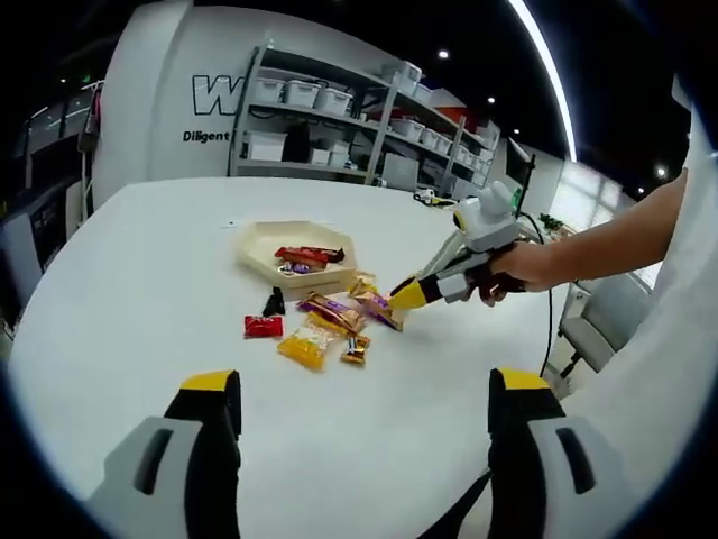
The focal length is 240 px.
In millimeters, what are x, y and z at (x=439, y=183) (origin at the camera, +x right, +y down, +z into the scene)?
(1287, -1455, 3727)

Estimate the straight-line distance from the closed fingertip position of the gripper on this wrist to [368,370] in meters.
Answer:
0.13

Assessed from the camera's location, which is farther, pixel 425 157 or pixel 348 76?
pixel 425 157

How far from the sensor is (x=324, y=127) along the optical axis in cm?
248.7

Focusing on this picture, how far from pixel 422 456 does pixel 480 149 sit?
206.16 inches

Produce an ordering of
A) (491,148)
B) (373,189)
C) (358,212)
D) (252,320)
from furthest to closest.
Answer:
1. (491,148)
2. (373,189)
3. (358,212)
4. (252,320)

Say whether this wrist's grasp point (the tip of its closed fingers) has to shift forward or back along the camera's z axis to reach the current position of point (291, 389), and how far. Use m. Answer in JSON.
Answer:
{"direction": "forward", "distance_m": 0.073}

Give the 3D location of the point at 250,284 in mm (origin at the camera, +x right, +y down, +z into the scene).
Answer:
(-163, 22, 315)

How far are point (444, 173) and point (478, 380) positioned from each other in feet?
12.94

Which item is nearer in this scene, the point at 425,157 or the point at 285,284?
the point at 285,284

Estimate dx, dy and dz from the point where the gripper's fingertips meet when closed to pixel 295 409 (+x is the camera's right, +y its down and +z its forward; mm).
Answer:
(-58, 74, 55)

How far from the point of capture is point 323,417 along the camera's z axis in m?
0.18

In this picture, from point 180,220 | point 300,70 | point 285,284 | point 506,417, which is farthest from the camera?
point 300,70

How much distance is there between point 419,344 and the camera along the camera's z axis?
0.966 feet

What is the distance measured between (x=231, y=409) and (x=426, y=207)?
4.217ft

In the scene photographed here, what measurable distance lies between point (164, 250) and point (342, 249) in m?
0.35

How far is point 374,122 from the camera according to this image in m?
2.36

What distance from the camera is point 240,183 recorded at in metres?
0.82

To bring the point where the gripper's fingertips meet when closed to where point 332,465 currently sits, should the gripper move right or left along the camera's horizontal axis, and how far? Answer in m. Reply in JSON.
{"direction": "left", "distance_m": 0.022}

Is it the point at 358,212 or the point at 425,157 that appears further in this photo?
the point at 425,157

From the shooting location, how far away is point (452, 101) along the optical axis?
131.29 inches

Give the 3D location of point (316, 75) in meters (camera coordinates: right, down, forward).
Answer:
(-0.534, -2.209, 2.014)

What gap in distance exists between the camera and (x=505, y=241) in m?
0.24

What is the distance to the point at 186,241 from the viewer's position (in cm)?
36.2

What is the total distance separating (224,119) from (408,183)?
2248 mm

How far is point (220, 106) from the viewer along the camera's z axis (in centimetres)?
168.5

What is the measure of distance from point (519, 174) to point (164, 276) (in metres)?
2.48
